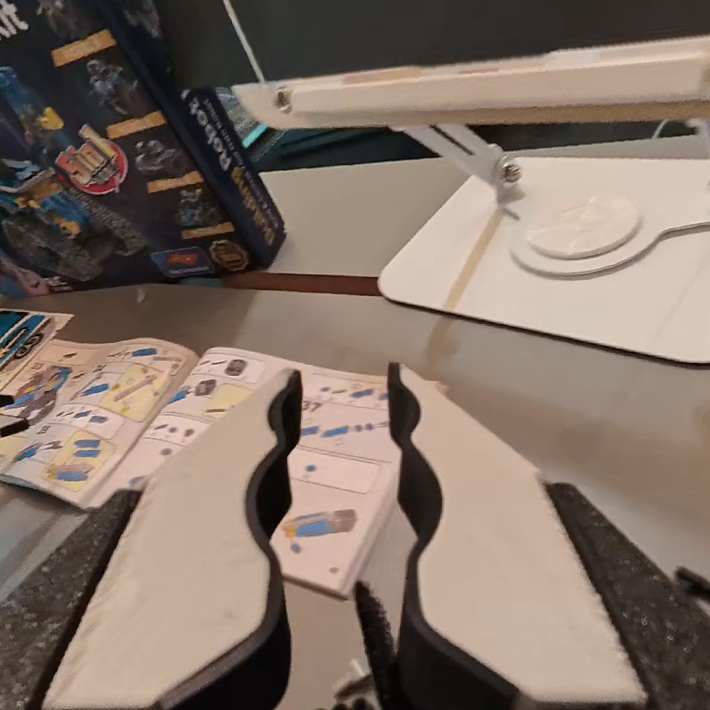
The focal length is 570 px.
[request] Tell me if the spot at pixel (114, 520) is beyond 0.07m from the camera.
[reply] Yes.
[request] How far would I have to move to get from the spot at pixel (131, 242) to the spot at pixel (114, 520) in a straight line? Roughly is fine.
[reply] About 0.44m.
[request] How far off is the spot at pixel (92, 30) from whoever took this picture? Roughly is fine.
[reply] About 0.35m.
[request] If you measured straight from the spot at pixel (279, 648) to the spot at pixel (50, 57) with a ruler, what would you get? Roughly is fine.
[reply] About 0.40m.
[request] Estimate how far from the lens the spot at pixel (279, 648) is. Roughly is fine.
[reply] About 0.07m.
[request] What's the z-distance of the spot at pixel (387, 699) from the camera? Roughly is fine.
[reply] About 0.19m.
